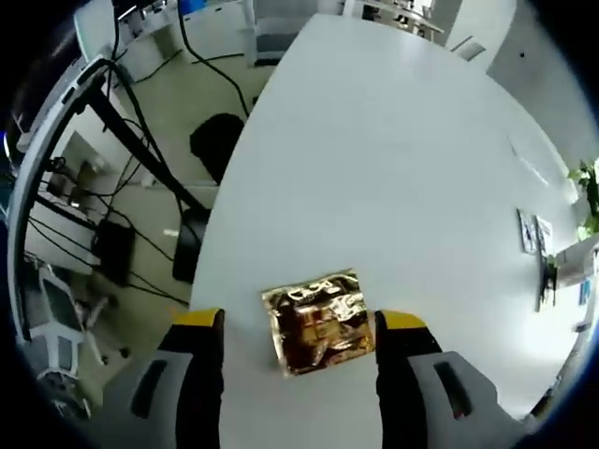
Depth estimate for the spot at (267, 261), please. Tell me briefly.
4.8 inches or so.
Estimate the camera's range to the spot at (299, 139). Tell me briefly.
The spot at (299, 139) sits about 6.0 inches away.
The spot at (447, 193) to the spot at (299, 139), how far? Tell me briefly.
About 5.4 inches, straight-line.
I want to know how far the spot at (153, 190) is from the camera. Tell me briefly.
Around 39.4 inches.
